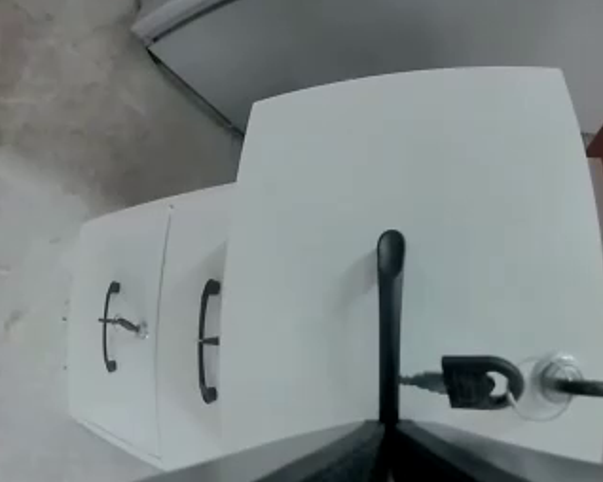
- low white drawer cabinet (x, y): x=146, y=333
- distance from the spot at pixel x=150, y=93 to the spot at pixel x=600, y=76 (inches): 39
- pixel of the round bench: round bench not found
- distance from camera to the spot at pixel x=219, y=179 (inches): 32
